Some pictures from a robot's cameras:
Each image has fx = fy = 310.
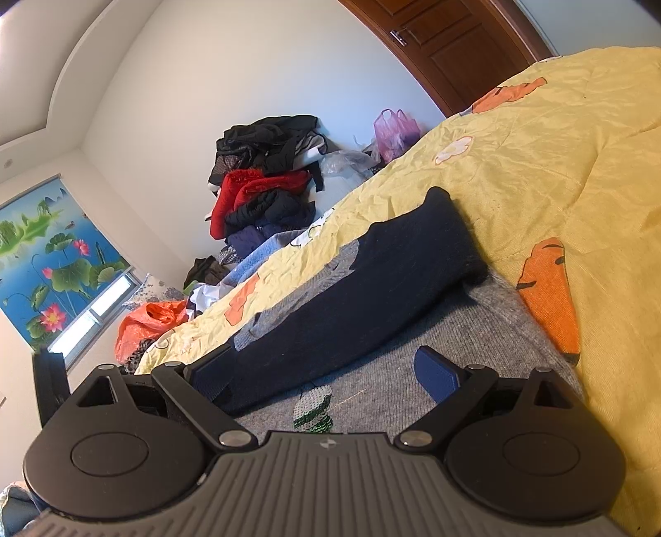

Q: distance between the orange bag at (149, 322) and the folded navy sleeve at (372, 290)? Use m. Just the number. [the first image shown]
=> 0.977
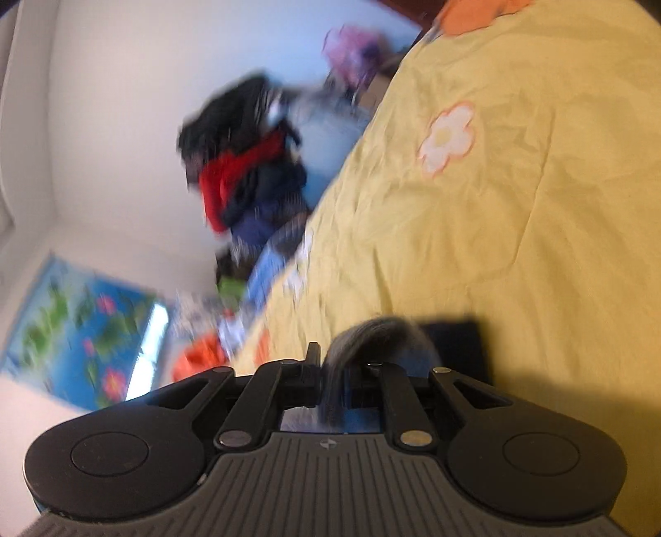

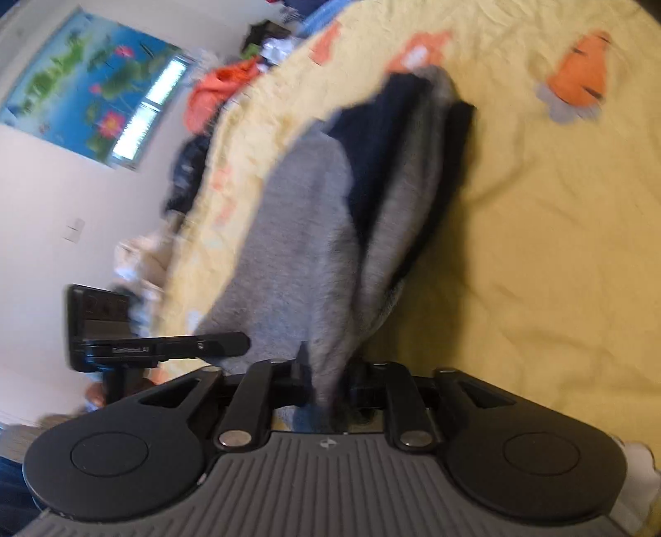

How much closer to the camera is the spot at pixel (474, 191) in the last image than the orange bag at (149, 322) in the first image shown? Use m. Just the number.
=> 0.773
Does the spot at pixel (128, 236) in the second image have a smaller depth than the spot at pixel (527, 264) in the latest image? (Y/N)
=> N
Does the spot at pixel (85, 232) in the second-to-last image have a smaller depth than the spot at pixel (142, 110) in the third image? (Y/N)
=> N
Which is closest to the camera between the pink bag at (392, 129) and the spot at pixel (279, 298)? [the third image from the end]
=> spot at pixel (279, 298)
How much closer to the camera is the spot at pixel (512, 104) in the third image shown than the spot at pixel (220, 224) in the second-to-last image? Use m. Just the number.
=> 1.551
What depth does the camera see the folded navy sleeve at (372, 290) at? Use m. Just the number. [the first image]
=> 0.235
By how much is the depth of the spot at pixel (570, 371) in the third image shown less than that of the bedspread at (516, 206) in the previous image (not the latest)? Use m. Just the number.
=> 0.030
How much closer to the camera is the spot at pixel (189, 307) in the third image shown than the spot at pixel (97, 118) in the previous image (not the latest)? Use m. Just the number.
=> 1.116
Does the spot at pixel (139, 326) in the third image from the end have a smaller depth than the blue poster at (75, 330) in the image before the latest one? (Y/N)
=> Y
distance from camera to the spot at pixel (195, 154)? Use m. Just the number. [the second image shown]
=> 1.548
